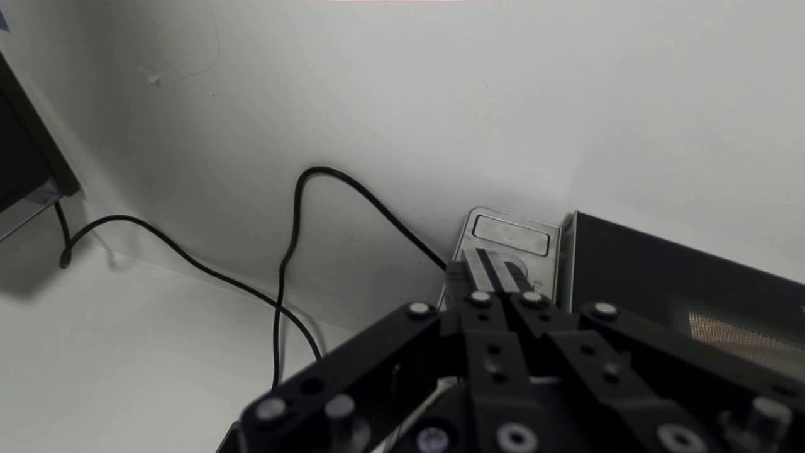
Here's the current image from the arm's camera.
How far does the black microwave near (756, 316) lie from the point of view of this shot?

~299 mm

